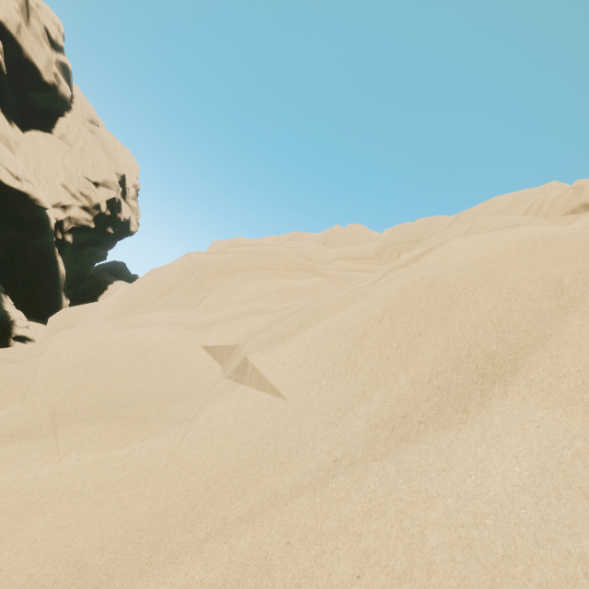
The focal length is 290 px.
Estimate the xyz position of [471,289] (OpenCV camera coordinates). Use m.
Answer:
(1.24, -0.04, 2.06)

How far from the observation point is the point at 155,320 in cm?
459

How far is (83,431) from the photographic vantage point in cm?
251

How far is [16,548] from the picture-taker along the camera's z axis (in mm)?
1597

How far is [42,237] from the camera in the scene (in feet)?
125

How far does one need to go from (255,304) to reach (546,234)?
151 inches

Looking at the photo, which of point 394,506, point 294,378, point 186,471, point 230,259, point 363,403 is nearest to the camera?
point 394,506

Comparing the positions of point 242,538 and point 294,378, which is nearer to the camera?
point 242,538

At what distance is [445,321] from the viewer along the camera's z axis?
1.90m

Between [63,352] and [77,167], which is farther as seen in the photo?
[77,167]

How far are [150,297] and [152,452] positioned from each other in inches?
173

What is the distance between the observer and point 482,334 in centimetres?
169

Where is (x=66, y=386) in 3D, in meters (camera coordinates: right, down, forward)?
(-2.38, 0.96, 3.08)

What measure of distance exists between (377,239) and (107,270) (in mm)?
71096

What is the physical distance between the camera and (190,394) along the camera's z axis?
3.02m

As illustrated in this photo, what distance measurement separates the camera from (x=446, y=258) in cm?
340

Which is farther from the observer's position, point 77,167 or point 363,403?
point 77,167

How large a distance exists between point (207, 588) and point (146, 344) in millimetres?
3053

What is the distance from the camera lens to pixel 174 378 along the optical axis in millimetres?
3252

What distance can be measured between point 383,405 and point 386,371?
11.1 inches

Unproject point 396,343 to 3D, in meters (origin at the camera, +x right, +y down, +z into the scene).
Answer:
(0.66, 0.32, 1.92)

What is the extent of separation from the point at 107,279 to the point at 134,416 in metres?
68.4

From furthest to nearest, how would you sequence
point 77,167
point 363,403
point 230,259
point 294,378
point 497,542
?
point 77,167, point 230,259, point 294,378, point 363,403, point 497,542
